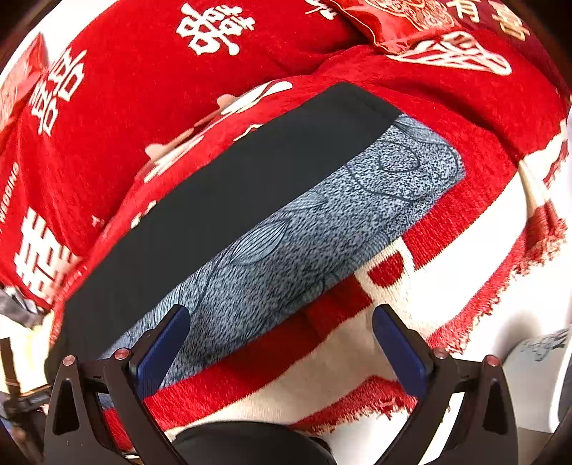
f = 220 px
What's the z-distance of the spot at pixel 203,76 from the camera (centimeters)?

Around 34.6 centimeters.

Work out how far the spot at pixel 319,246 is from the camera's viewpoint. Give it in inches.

About 4.7 inches from the camera.

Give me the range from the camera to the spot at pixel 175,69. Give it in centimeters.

Its depth is about 31.2 centimeters.

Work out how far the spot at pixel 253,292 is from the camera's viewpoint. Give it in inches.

About 4.8 inches.

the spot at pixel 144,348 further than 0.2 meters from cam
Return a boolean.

false

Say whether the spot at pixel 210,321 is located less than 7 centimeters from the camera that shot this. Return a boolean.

false

